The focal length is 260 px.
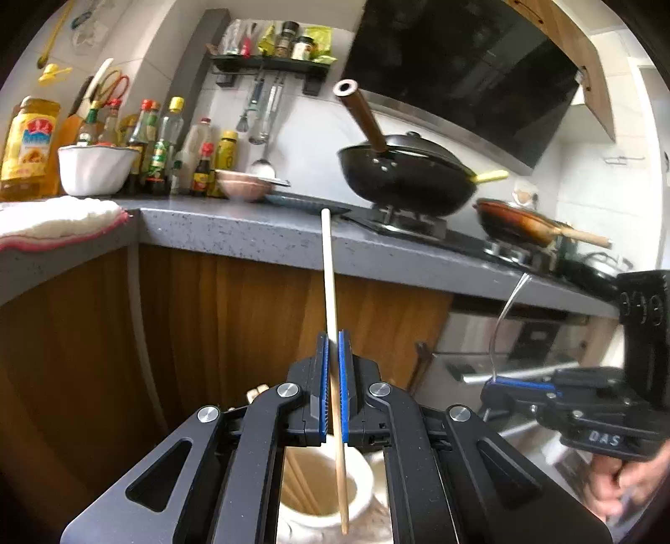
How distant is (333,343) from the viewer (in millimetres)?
118

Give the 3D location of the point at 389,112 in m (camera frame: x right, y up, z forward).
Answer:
(0.187, 0.568, 0.750)

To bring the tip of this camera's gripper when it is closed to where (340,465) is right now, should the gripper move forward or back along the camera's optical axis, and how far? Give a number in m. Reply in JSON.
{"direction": "back", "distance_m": 0.033}

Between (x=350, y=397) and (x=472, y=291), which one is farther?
(x=472, y=291)

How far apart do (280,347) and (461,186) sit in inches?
18.69

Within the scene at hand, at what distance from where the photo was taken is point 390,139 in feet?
1.542

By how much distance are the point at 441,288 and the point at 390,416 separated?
0.290 meters

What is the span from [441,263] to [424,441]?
0.290m

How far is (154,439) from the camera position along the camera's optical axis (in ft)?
1.087

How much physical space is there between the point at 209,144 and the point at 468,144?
914 millimetres

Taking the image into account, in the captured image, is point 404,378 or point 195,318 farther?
point 404,378

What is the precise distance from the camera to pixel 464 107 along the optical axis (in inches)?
27.45

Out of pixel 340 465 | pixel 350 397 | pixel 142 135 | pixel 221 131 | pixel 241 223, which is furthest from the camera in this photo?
pixel 221 131

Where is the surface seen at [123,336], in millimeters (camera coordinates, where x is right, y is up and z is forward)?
(-304, -85, 270)

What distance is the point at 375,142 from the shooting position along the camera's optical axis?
0.389 m

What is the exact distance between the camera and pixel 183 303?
314 mm

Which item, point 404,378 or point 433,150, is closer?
point 404,378

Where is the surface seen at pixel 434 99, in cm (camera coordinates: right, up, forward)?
(33.8, 60.9, 68.7)

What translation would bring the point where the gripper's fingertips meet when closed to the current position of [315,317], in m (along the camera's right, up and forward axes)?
(-0.026, -0.020, 0.215)

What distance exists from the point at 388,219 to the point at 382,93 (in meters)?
0.482

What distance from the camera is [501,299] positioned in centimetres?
35.1

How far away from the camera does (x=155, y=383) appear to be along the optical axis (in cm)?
34.8

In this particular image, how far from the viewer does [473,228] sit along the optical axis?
0.957m

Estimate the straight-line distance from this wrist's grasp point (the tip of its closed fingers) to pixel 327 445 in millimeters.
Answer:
114

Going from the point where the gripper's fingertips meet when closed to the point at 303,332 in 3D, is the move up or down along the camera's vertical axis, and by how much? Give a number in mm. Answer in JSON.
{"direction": "down", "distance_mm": 42}

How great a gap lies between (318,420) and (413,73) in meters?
0.965

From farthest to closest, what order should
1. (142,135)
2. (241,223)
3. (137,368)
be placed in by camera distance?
(142,135) → (137,368) → (241,223)
